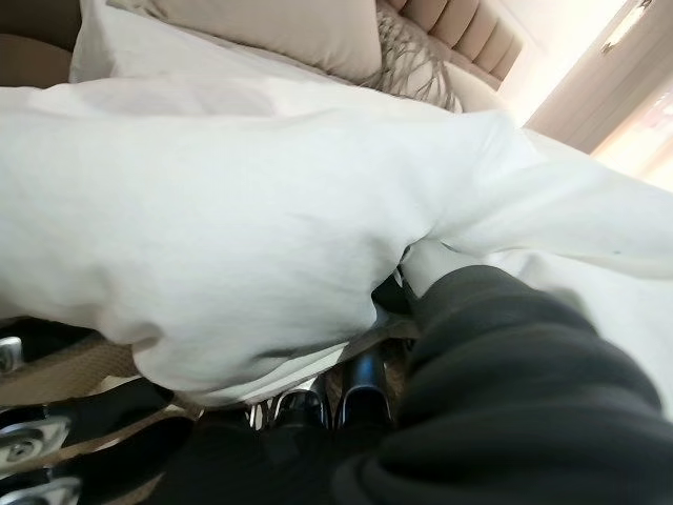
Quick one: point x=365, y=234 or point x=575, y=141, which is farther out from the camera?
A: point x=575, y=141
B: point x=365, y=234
A
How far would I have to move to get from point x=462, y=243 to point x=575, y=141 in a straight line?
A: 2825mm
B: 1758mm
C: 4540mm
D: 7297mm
A
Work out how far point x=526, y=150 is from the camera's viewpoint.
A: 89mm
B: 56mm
A
